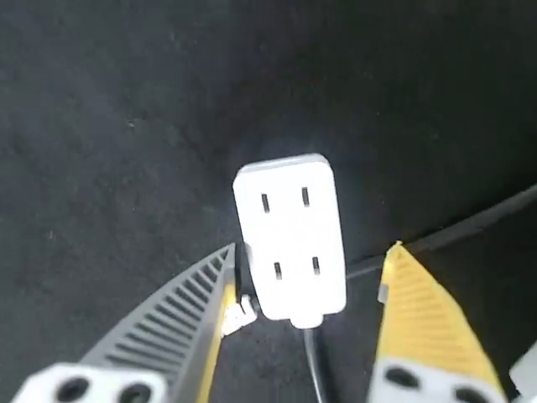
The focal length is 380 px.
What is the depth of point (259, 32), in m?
0.118
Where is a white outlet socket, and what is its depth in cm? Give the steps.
Position in the image: (289, 239)
Edges: (279, 159), (309, 329)
Size in pixels = √((309 - 279)² + (329 - 159)²) = 173 px
Physical size ≈ 5.7 cm
Depth = focal length · physical size / size in pixels = 380 · 5.7 / 173 = 12.5 cm
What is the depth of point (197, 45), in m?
0.120
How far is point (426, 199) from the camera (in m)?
0.129
